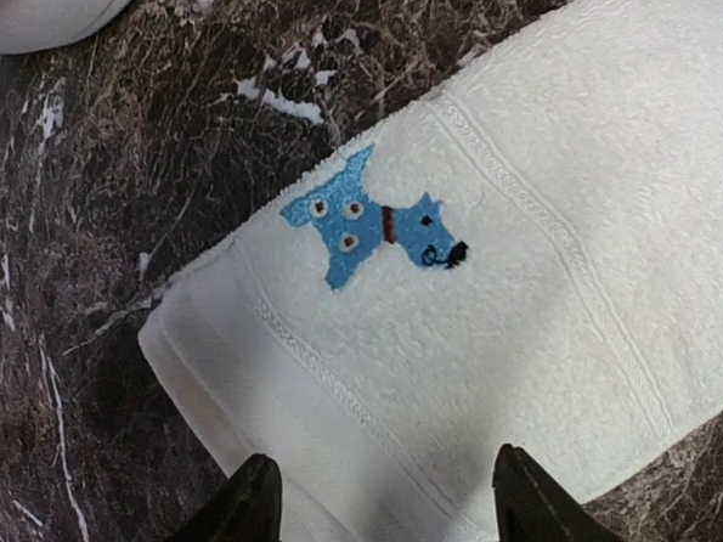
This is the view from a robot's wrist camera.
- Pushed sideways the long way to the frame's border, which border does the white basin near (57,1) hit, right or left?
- Right.
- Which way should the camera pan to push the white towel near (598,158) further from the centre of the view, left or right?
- Left.
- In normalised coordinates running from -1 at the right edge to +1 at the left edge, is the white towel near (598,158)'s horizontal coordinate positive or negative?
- Negative.
